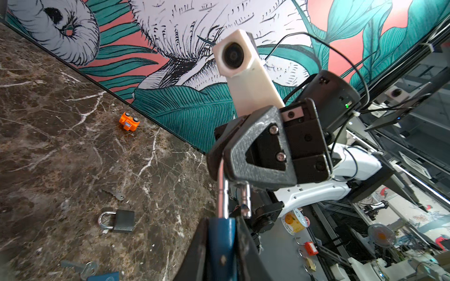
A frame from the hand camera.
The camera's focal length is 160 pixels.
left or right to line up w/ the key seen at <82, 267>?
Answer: I'm going with left.
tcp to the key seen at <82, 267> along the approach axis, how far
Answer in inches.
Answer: It's 2.0 in.
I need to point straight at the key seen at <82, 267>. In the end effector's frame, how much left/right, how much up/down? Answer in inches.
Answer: It's 6.9 in left and 5.8 in down.
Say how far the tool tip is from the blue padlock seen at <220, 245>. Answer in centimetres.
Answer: It measures 2.8 cm.
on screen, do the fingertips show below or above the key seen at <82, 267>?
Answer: In the shot, the fingertips are above the key seen at <82, 267>.
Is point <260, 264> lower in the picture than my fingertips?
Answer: Yes.
